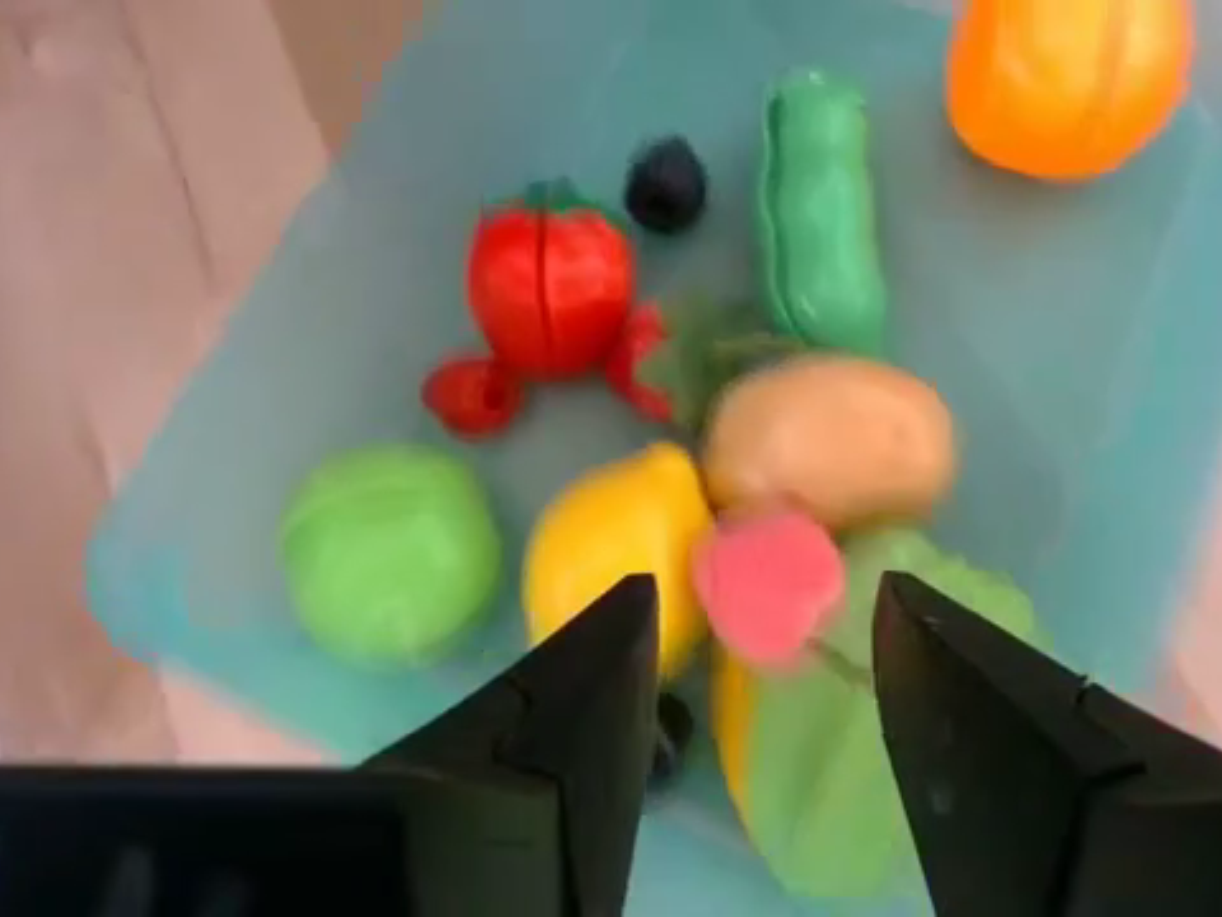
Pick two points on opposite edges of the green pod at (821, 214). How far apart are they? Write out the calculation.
Real size: about 2.9 cm
Endpoints: (757, 222), (874, 209)
Size in pixels = sqrt((874 - 757)^2 + (222 - 209)^2) = 118 px
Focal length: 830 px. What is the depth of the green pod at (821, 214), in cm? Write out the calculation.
Depth = focal length * real size / size in pixels = 830 * 2.9 / 118 = 20.4 cm
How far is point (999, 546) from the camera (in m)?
0.20
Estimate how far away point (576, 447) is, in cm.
21.9
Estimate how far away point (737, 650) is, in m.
0.16
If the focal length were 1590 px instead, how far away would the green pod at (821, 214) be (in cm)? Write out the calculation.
Depth = focal length * real size / size in pixels = 1590 * 2.9 / 118 = 39.1 cm
